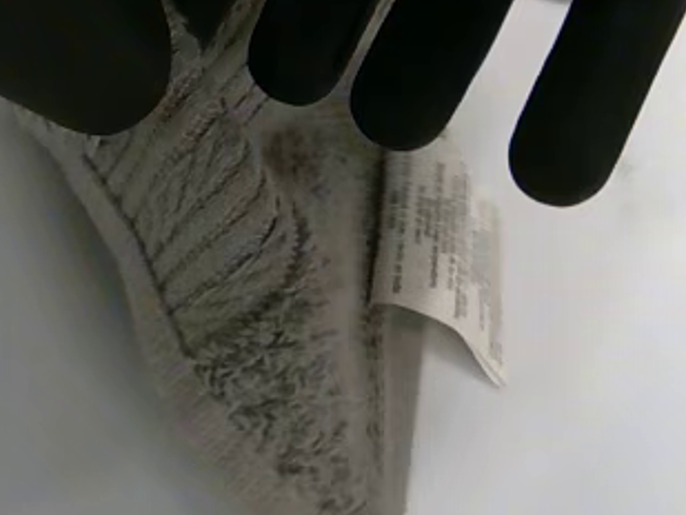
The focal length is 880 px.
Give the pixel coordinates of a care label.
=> column 440, row 274
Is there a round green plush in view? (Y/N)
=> N
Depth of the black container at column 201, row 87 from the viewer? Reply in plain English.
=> I don't see a black container.
